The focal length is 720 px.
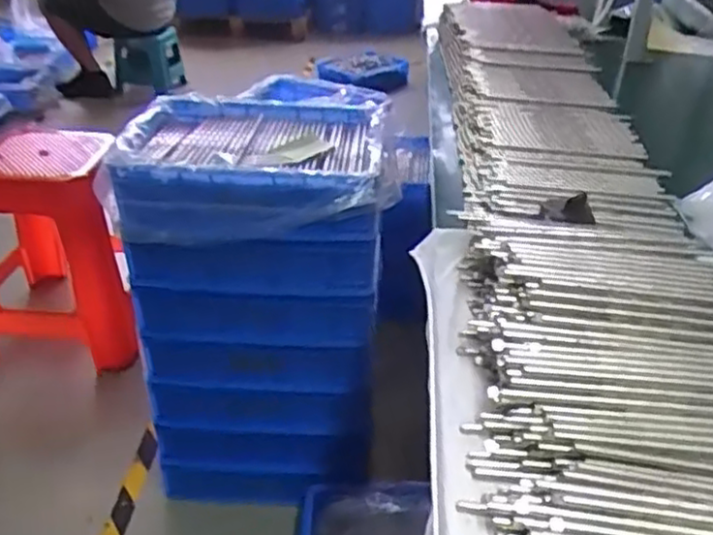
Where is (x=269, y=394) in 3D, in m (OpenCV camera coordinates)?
(-0.157, 0.231, 1.309)

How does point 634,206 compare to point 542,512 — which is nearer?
point 542,512

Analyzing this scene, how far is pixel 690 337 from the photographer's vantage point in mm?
602

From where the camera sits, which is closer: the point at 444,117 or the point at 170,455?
the point at 444,117

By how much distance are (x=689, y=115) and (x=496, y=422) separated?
152.9cm

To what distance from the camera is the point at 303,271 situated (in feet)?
3.796

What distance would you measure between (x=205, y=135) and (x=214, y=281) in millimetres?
253

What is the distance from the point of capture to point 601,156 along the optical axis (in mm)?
946

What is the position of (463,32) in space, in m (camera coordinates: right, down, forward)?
(0.205, -0.450, 1.365)

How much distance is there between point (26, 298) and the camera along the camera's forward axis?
84.19 inches

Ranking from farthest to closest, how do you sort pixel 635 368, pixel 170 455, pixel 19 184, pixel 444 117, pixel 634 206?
pixel 19 184, pixel 170 455, pixel 444 117, pixel 634 206, pixel 635 368

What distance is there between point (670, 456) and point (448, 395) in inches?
7.66

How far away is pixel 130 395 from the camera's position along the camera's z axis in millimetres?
1764

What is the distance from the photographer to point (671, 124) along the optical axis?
6.074 feet

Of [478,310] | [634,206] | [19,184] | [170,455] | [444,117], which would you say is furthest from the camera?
[19,184]

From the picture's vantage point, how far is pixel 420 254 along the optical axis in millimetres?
882

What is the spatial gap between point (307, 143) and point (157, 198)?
0.259m

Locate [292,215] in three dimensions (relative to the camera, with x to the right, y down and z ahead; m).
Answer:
(-0.097, -0.078, 1.085)

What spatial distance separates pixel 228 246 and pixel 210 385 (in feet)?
1.003

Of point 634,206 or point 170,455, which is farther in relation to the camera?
point 170,455

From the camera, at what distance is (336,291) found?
3.863 feet

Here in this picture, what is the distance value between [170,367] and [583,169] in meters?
0.784

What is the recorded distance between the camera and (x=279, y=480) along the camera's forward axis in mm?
1425
